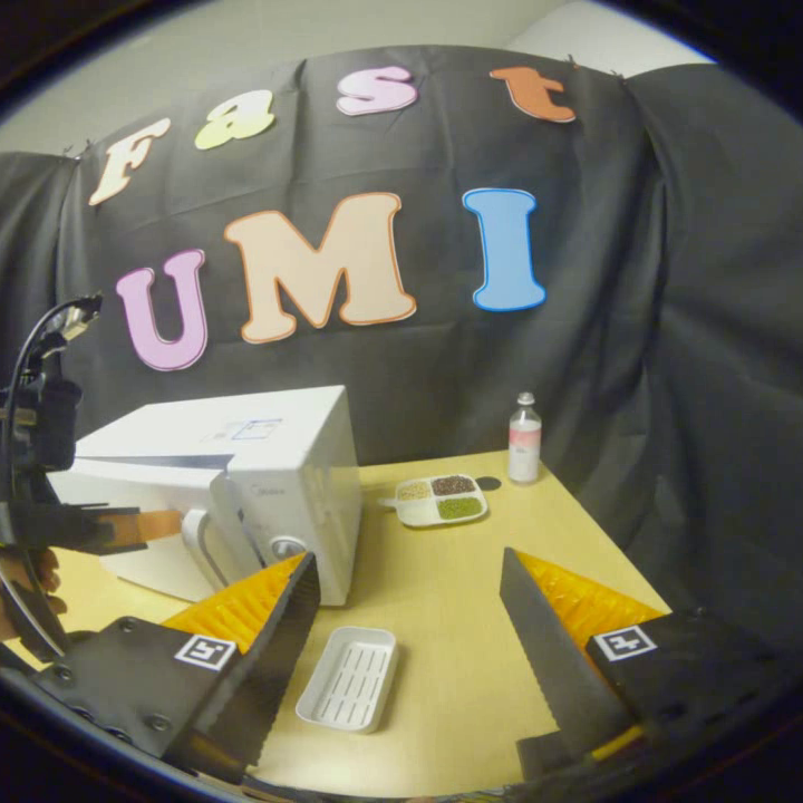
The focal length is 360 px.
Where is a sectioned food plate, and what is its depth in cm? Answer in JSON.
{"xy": [442, 500], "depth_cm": 61.8}
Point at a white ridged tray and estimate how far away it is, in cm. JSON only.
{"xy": [348, 677], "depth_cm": 27.0}
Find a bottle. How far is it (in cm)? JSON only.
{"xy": [524, 438], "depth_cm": 62.1}
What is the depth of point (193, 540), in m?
0.265
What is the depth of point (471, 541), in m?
0.512
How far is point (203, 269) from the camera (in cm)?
64.5
